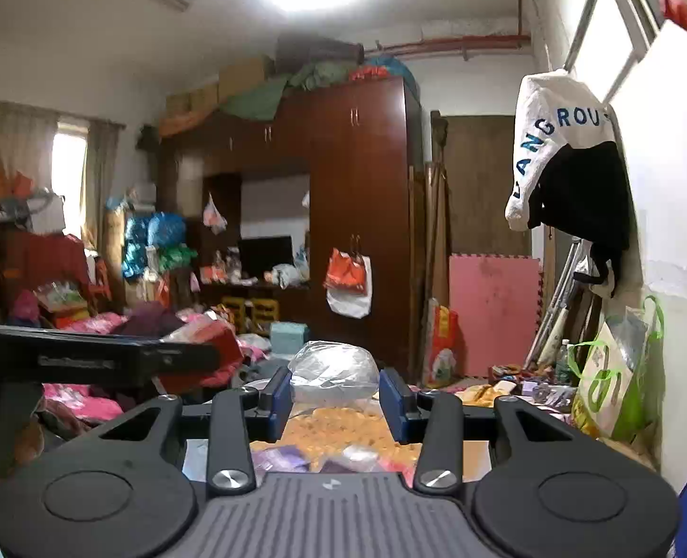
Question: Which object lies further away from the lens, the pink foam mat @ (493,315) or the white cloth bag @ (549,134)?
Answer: The pink foam mat.

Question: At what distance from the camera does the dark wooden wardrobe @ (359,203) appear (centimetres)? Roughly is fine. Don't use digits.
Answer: Two hundred forty-eight centimetres.

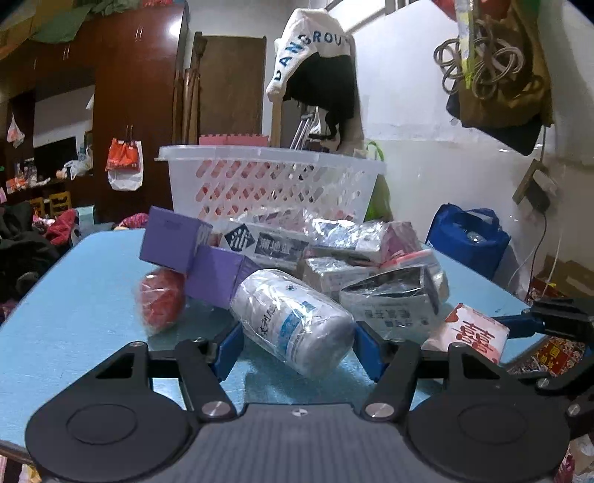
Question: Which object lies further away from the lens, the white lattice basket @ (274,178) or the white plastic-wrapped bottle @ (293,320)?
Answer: The white lattice basket.

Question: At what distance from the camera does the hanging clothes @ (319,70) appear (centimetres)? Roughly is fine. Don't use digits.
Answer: One hundred fourteen centimetres.

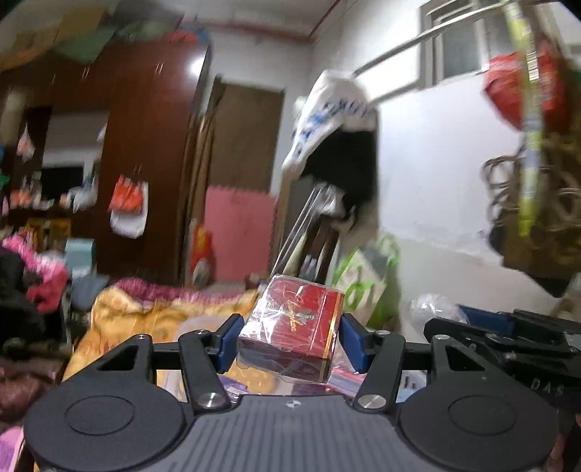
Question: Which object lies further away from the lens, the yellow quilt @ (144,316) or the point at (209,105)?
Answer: The point at (209,105).

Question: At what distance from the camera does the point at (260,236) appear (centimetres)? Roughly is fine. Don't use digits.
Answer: Two hundred seventy-nine centimetres.

